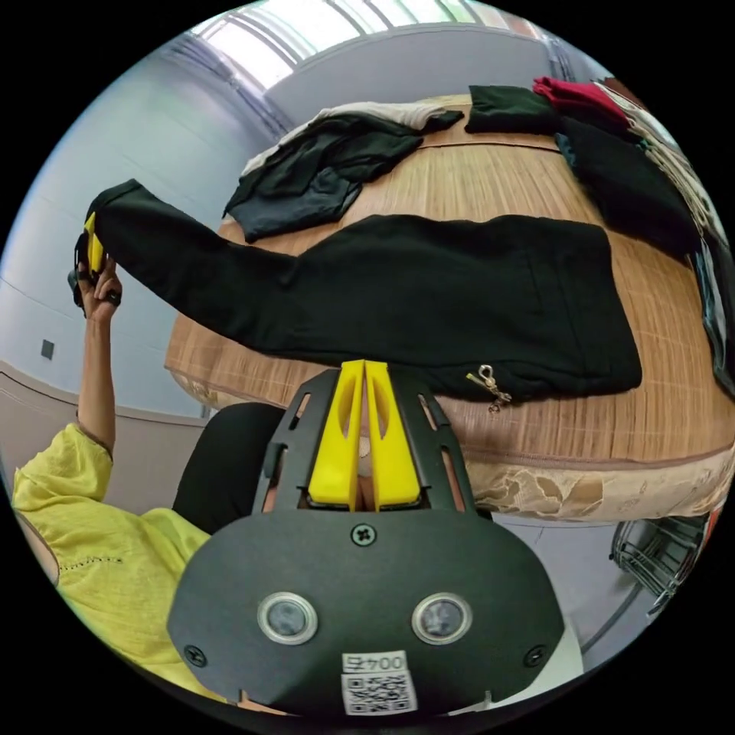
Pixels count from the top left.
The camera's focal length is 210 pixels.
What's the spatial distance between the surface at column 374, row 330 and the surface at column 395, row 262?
4.2 in.
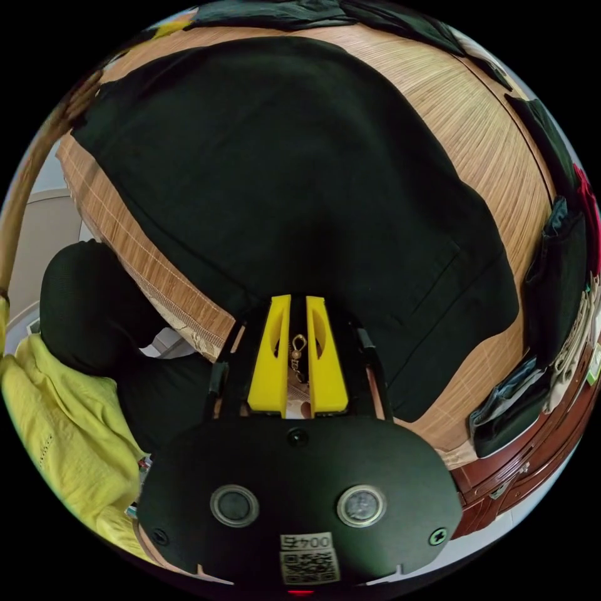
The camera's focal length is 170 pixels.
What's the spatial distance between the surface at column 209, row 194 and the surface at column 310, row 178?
4.6 in.
